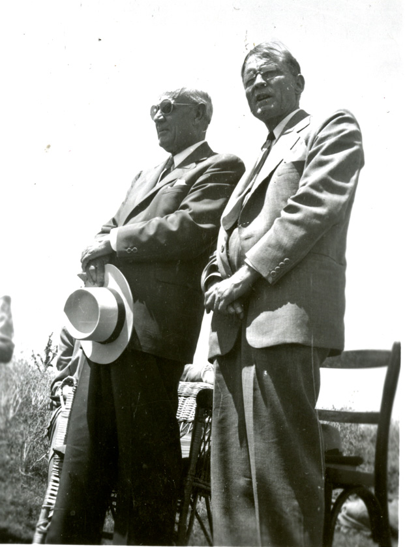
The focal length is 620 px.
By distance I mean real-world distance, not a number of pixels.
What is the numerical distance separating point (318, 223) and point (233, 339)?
56 centimetres

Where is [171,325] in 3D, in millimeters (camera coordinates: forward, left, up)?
(2752, 138, -227)

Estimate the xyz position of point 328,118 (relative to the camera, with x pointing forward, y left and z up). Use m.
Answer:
(2.45, -0.50, 0.61)

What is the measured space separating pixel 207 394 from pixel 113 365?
43 centimetres

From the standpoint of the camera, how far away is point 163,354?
272 centimetres

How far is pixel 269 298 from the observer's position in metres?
2.36

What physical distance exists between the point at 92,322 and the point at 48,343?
1.28ft

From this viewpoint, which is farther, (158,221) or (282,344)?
(158,221)

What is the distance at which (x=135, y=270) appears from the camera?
9.24ft

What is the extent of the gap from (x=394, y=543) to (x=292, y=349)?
91 cm

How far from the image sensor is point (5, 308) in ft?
9.75

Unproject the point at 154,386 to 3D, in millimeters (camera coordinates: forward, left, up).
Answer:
(2699, 209, -491)

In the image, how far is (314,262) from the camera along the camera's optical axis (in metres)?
2.33

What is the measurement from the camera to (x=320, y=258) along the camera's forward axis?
2.33 m

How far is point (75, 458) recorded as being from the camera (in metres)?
2.71

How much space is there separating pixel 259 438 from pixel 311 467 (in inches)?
8.2

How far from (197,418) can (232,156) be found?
1.21 m

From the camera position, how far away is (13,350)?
302 cm

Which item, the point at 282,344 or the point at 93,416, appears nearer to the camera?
the point at 282,344

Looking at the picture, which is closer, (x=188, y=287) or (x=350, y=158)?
(x=350, y=158)

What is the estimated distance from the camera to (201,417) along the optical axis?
2764 millimetres
